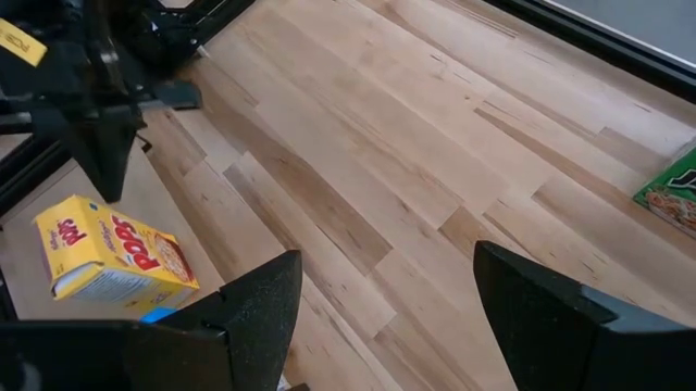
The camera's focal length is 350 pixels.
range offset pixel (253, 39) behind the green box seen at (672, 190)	9.7 inches
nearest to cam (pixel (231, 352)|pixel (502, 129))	pixel (231, 352)
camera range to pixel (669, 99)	14.4 inches
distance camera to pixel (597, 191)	13.8 inches
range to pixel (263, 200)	17.1 inches
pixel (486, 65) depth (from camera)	17.0 inches
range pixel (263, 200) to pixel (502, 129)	11.5 inches
